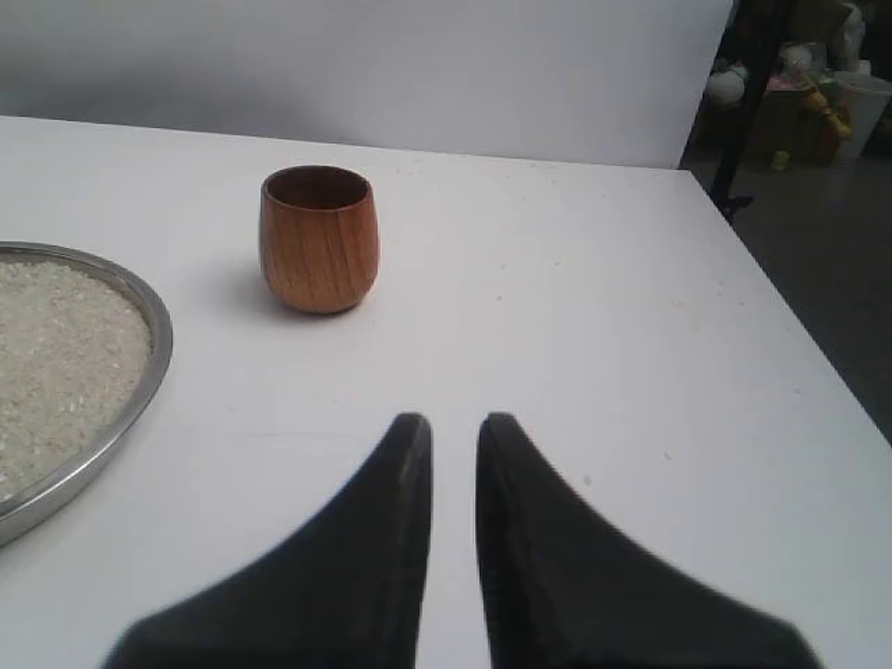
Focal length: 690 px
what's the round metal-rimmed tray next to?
a brown wooden cup

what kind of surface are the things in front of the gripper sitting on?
a plain white tabletop

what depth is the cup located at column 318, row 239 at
40.2 centimetres

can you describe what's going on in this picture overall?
a dark two-fingered gripper is reaching over a white table. a brown wooden cup stands toward the back, and part of a round metal-rimmed tray with a pale, grainy-looking inside shows on the left. past the table's right side there's a dim area with some clutter.

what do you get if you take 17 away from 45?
28

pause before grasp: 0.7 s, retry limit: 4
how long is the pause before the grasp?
the pause before the grasp is 0.7 s.

